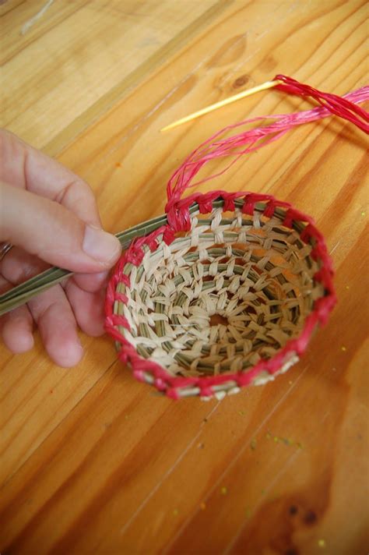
The gold blunt needle at 223,103 lies at a distance from the woven basket at 218,290 of about 0.105 meters.
The camera is separated from the woven basket at 218,290 by 0.327 meters.
From where the picture was taken, the gold blunt needle is about 0.383 meters away.
The distance between the lens and the spot at pixel 296,406 is 0.293 meters.
The 3D distance between the spot at pixel 356,334 and the spot at pixel 342,450 comes to 0.046 meters.
Straight-line distance, the spot at pixel 296,406 to the spot at pixel 167,51: 0.211 meters.
